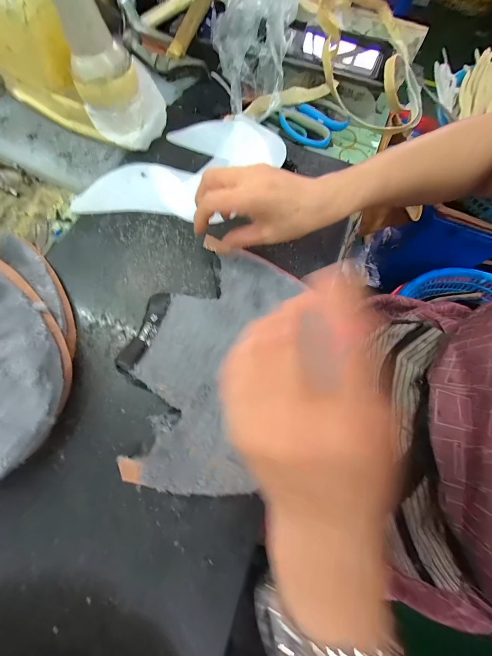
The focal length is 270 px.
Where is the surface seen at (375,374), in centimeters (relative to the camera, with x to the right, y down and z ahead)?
(15.0, 5.2, 32.7)

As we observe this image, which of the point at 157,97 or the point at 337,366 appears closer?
the point at 337,366

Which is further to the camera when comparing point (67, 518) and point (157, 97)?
point (157, 97)

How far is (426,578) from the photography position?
0.940 ft

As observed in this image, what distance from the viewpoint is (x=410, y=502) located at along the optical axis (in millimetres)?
279

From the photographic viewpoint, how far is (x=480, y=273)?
0.849m

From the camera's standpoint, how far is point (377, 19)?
41.2 centimetres

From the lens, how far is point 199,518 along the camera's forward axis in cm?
23.0

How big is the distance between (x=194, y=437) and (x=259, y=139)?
15.34 inches

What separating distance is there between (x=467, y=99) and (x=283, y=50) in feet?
2.178

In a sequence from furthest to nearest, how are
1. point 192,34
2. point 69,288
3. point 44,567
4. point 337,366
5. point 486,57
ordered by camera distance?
point 486,57 > point 192,34 > point 69,288 > point 44,567 > point 337,366

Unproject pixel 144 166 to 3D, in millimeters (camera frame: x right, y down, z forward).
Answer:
(-132, -210, 329)

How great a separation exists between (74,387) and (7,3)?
38.0cm

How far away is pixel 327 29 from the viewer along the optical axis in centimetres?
37.0

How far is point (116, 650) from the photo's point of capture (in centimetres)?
20.2

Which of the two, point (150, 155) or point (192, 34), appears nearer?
point (150, 155)

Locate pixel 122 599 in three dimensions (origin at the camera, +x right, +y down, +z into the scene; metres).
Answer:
(-0.093, 0.199, 0.208)

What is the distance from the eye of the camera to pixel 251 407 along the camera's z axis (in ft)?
0.404

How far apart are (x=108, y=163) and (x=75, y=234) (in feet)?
0.356

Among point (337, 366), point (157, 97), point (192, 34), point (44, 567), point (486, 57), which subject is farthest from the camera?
point (486, 57)

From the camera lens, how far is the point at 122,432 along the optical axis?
240mm

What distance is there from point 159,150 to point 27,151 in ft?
0.557

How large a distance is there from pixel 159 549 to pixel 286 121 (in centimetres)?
53.0
